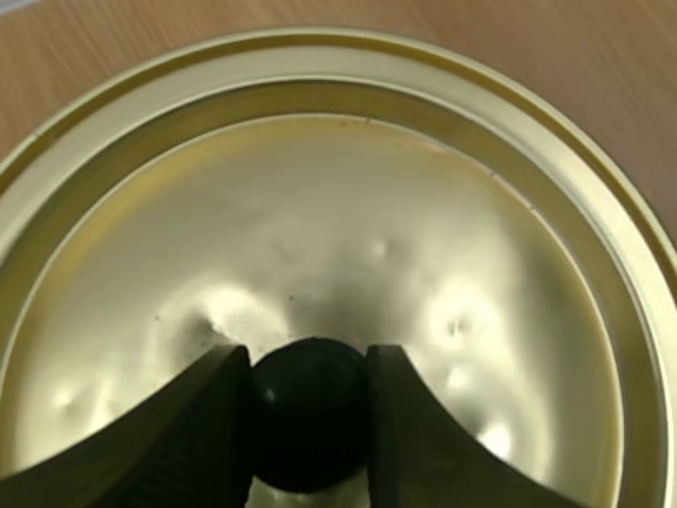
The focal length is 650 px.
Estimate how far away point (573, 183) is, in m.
0.14
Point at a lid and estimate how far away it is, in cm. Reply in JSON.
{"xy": [261, 191], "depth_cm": 15.3}
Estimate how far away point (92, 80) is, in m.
0.30
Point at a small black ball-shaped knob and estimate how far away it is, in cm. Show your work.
Location: (309, 384)
Edge pixels: (311, 339), (311, 492)
Span in the image = 492 - 339 = 153 px
Actual span ~ 2.7 cm
Distance = focal length * actual span / span in the image = 650 * 2.7 / 153 = 11.5 cm
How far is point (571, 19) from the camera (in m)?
0.32
